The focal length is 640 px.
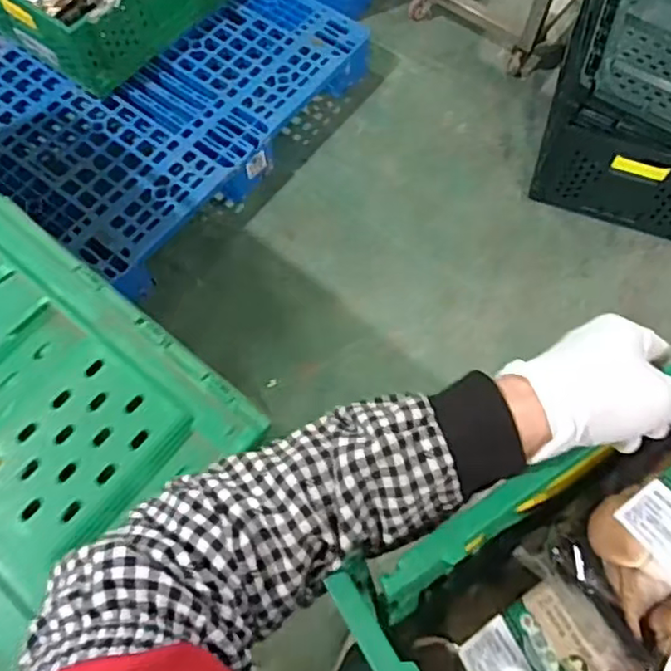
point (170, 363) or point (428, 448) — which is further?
point (170, 363)

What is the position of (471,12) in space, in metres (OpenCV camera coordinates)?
(0.397, -0.941, 1.724)

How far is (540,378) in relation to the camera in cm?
33.2

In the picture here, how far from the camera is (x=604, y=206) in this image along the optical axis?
4.867ft

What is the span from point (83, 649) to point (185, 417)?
0.858 feet

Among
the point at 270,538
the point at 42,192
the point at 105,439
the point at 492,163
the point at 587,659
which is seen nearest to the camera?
the point at 270,538

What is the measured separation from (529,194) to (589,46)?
42.5 centimetres

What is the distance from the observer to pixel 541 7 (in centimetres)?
149.3

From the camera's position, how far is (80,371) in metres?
0.543

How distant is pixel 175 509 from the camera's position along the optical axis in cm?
33.0

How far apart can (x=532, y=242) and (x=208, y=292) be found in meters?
0.779

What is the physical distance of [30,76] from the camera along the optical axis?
60.80 inches

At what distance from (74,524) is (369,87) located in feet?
4.890

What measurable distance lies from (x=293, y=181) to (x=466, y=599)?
1318 mm

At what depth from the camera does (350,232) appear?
1.562 metres

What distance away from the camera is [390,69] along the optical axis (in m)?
1.738

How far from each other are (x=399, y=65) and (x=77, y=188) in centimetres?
93.3

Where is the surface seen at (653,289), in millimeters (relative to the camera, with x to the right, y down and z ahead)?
(775, -118, 1511)

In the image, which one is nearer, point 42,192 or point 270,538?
point 270,538

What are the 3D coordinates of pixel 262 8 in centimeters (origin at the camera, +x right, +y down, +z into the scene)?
(-19.2, -87.6, 161.3)

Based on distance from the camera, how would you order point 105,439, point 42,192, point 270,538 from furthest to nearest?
point 42,192
point 105,439
point 270,538

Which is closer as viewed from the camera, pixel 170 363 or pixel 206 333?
pixel 170 363

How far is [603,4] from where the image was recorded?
1255mm
